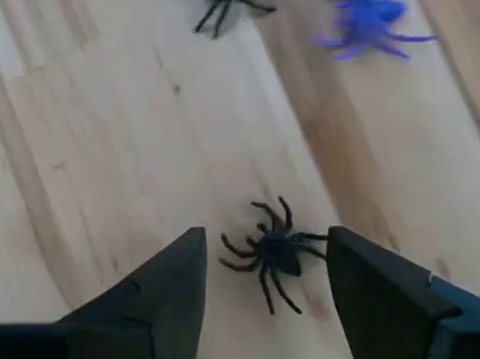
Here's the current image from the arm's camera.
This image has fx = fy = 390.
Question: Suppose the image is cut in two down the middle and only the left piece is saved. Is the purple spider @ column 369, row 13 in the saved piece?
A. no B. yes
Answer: A.

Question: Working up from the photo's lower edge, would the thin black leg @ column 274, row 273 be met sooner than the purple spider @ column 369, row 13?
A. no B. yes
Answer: B.

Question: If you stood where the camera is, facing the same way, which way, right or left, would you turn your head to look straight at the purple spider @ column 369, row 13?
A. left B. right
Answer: B.

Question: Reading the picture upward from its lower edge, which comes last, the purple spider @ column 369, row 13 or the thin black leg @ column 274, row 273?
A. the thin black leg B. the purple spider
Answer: B.

